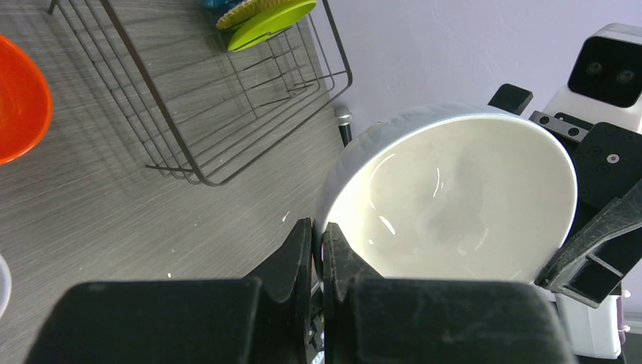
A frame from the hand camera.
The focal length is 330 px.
What's the camera depth reading for the spot at (85, 241)?
(a) 12.8 inches (b) 6.7 inches (c) 1.8 inches (d) 3.5 inches

a

What's the length of the vector from the spot at (481, 141) to the spot at (76, 169)?
(a) 9.9 inches (b) 14.4 inches (c) 6.8 inches

b

Please report the distance between the lens and the spot at (587, 64).
(a) 56.1 inches (b) 30.1 inches (c) 8.7 inches (d) 16.2 inches

c

Has the spot at (76, 169) got more than 20 inches of space between it and the camera?
(a) No (b) Yes

a

More than 10 inches between the camera and the spot at (481, 141)?
(a) Yes (b) No

b

Say the depth of the spot at (110, 32).
(a) 29.3 inches (b) 14.5 inches

b

